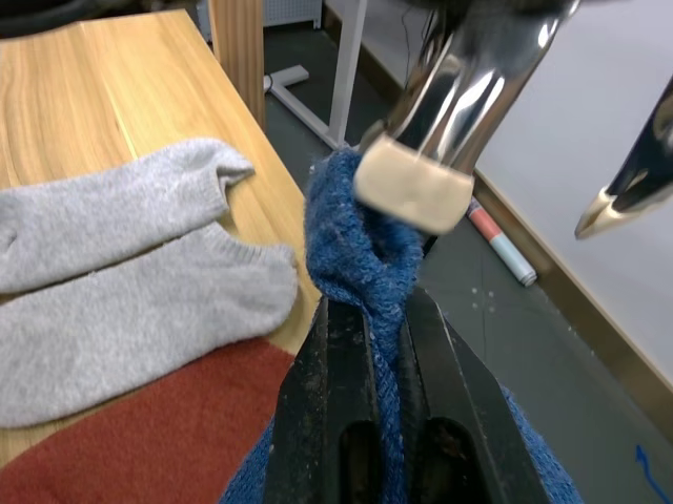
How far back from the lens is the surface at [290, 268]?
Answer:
260 mm
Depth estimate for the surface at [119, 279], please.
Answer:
239 mm
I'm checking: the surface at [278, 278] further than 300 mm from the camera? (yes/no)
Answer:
no
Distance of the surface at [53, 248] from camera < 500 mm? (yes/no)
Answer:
yes
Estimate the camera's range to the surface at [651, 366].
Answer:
916 mm
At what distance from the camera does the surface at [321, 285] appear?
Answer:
79 mm
